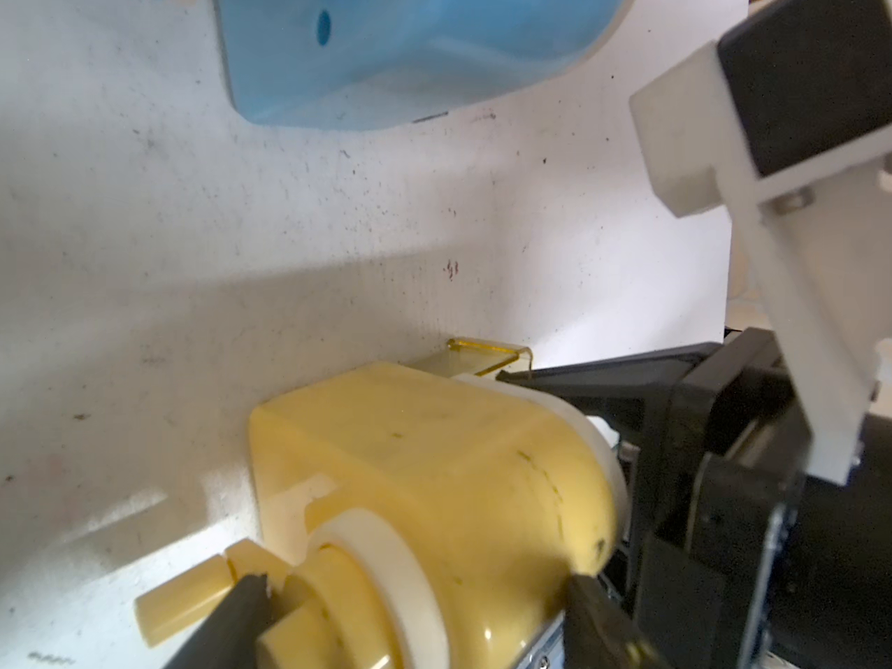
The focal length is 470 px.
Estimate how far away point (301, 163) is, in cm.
13.3
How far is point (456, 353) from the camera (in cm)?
18.7
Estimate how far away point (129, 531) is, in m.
0.115
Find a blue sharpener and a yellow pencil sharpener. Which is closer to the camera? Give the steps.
Blue sharpener: pixel (424, 17), depth ≈ 7.2 cm
Yellow pencil sharpener: pixel (444, 467), depth ≈ 9.6 cm
Compare the depths: 7.2 < 9.6
Answer: blue sharpener
